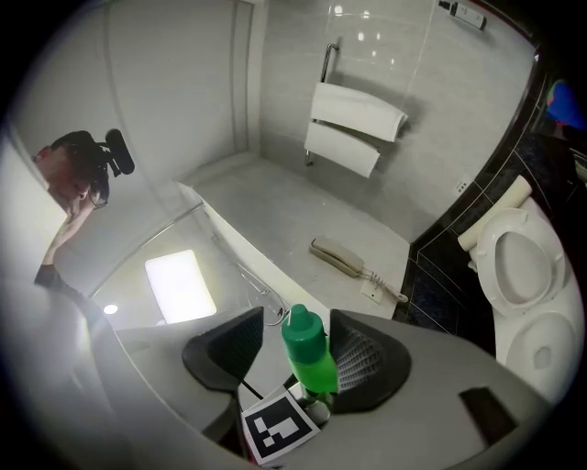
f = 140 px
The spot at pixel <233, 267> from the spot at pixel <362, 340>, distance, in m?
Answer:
1.105m.
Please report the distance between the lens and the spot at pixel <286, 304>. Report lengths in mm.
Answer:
795mm.
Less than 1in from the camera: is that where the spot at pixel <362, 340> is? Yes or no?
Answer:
No.
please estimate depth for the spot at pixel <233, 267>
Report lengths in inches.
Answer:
39.8in.
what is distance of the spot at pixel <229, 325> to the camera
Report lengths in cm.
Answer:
6.2cm.
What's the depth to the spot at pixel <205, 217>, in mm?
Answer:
867mm.
